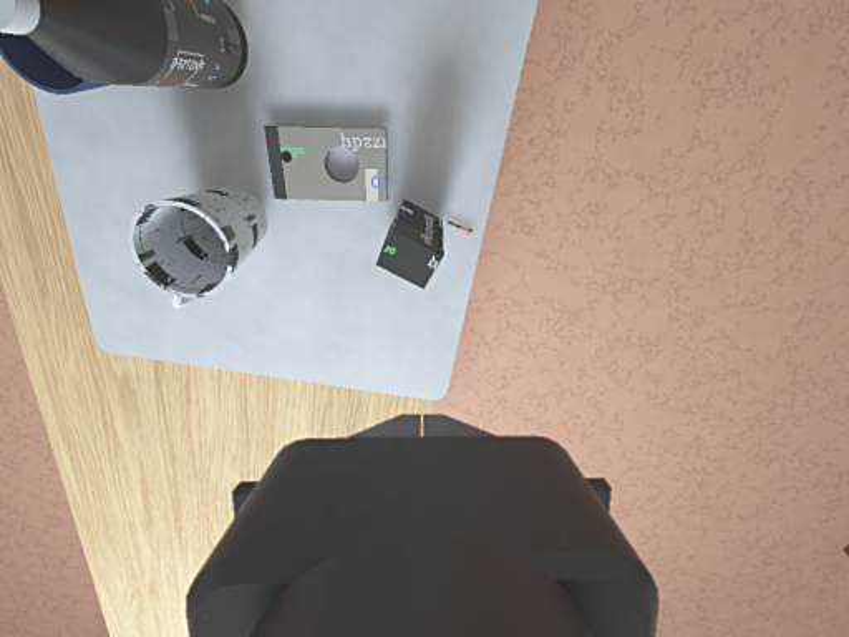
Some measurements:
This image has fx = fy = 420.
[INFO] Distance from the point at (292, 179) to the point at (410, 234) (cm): 15 centimetres
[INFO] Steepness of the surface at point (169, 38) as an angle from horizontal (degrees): 90 degrees
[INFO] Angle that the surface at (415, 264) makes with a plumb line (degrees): 90 degrees
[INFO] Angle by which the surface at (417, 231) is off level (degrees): 89 degrees
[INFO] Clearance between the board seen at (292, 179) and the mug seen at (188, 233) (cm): 2 centimetres
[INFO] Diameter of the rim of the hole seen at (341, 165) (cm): 3 centimetres
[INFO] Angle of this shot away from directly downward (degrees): 28 degrees
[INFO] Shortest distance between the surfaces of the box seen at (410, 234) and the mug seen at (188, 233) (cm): 12 centimetres
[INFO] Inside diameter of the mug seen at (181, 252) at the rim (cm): 8 centimetres
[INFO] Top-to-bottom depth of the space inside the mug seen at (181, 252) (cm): 10 centimetres
